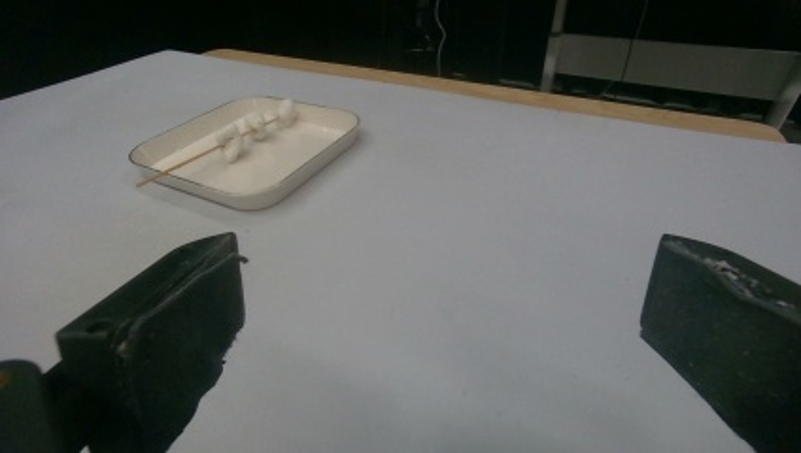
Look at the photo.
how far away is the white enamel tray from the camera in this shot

330 mm

